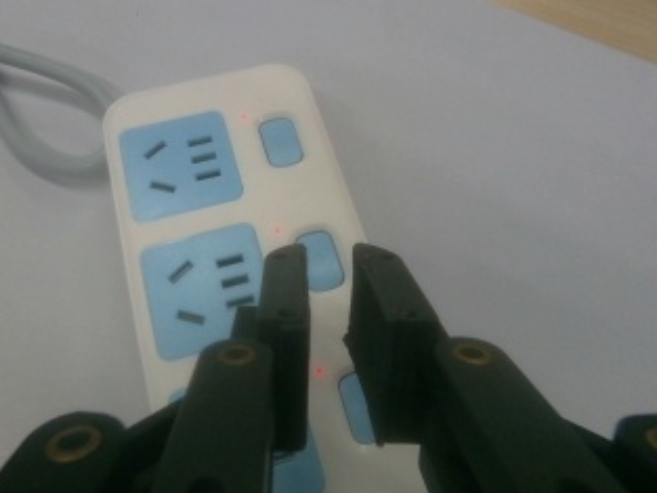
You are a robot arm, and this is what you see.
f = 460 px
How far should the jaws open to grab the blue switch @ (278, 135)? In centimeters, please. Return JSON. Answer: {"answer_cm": 1.1}
